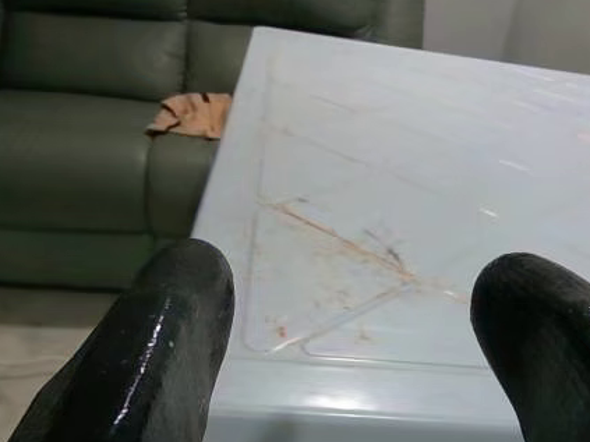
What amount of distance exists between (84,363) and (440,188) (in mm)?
392

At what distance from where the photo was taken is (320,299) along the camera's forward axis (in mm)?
291

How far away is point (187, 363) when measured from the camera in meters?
0.07

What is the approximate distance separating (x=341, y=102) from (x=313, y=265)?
34.0 cm

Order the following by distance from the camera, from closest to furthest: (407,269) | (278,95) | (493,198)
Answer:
(407,269) → (493,198) → (278,95)

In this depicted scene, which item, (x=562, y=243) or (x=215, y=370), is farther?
(x=562, y=243)

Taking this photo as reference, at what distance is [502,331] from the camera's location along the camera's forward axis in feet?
0.30

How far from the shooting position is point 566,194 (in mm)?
451

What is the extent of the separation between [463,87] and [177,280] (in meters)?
0.76

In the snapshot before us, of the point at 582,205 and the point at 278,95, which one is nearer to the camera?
the point at 582,205

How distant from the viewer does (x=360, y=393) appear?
0.772 feet

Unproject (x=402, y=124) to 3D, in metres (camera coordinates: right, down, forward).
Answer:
(0.108, -0.096, 0.569)

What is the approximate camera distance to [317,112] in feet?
1.88

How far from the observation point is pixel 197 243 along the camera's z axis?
10.1cm

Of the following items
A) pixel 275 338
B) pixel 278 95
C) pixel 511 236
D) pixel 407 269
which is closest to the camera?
pixel 275 338

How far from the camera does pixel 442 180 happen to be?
447mm

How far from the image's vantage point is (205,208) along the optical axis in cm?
36.2

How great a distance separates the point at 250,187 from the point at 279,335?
155mm

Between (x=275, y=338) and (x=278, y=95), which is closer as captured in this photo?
(x=275, y=338)

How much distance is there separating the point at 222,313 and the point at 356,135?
44.1 cm

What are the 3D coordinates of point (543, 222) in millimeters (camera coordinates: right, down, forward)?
(178, 1, 401)

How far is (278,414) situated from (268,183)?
212mm

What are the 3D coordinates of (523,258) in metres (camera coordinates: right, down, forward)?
(0.038, 0.006, 0.094)
